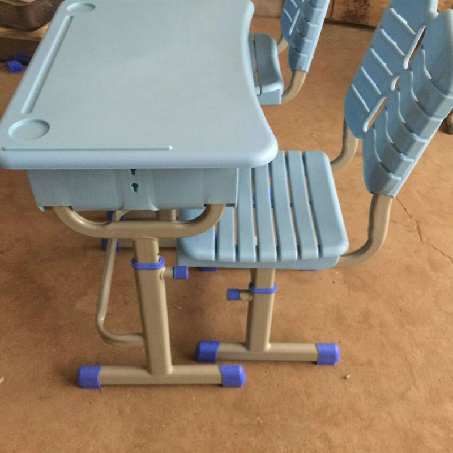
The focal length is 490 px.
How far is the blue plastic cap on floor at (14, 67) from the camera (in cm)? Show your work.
Opposite edges: (4, 66), (24, 66)
Physical size: about 11.3 cm
Apparent size = 24 - 4 = 20 px
Distance from the camera = focal length * physical size / apparent size = 490 * 11.3 / 20 = 276.9 cm
